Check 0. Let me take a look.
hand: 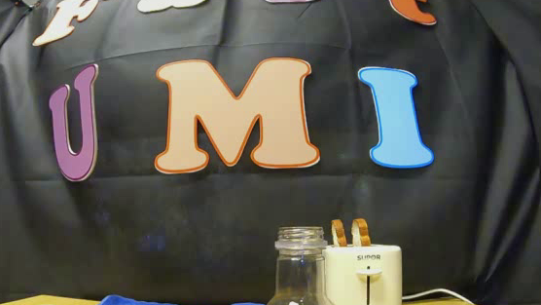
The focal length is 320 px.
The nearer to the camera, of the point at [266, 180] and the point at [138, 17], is the point at [266, 180].
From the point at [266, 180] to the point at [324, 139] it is 18 cm.
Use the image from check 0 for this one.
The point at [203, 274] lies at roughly 68 cm from the camera.
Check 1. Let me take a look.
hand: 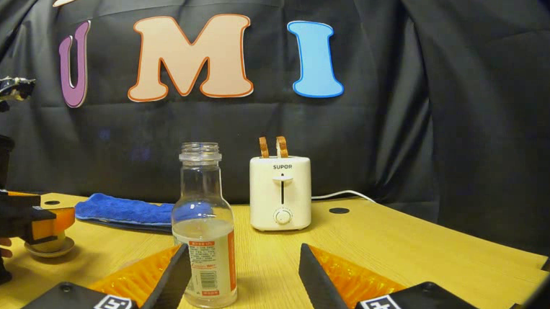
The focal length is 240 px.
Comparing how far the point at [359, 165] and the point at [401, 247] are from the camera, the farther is the point at [359, 165].
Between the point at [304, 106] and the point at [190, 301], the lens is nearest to the point at [190, 301].
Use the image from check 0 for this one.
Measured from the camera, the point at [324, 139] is 76 cm away.
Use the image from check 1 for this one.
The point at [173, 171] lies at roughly 67 cm from the camera.
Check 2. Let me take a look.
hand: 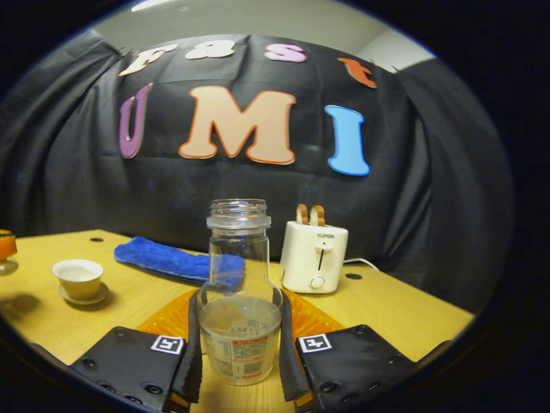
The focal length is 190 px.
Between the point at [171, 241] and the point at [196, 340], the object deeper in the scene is the point at [171, 241].
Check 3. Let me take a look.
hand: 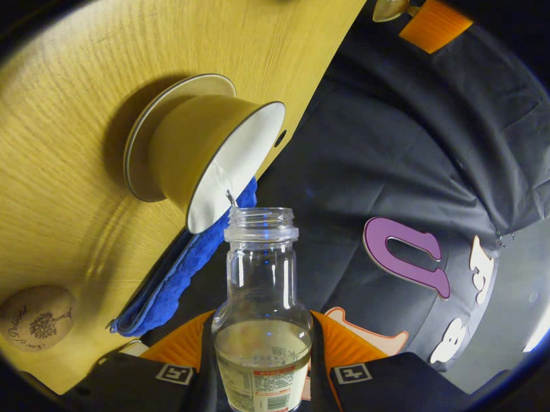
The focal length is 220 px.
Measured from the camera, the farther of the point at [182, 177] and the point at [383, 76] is the point at [383, 76].
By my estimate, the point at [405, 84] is 52 cm from the camera.
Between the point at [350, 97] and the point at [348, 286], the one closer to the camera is the point at [348, 286].
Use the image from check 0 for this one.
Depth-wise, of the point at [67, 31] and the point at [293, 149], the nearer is the point at [293, 149].
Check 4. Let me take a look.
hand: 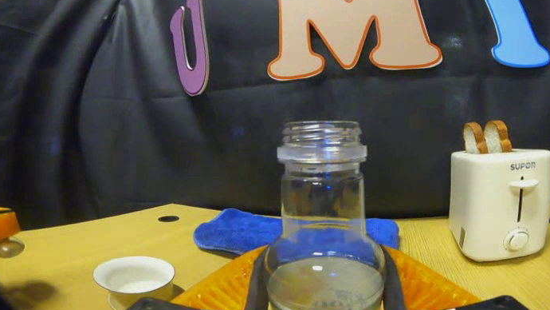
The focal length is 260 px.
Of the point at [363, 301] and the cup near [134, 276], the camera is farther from the cup near [134, 276].
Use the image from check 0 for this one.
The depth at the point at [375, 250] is 46 cm.
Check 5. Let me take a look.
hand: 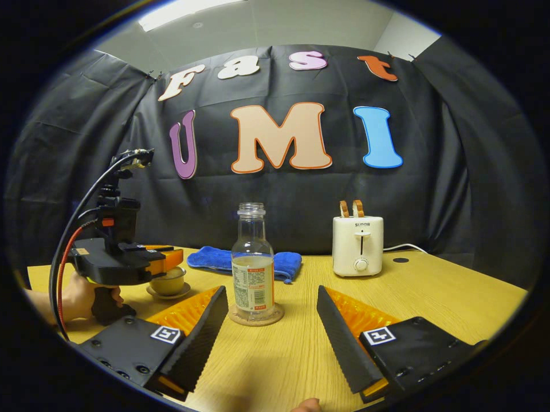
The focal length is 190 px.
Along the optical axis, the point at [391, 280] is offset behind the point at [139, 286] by 5 cm.
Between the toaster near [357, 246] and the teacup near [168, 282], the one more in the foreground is the teacup.
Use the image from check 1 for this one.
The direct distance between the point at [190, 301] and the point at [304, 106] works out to 66 cm.
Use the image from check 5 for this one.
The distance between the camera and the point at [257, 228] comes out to 27 cm.
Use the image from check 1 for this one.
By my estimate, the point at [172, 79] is 64 cm from the camera.
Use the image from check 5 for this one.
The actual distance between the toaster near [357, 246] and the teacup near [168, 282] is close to 44 cm.
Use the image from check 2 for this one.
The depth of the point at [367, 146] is 64 cm.
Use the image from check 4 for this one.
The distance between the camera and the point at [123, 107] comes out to 87 cm.
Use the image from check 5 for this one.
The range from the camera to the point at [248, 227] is 27 cm.
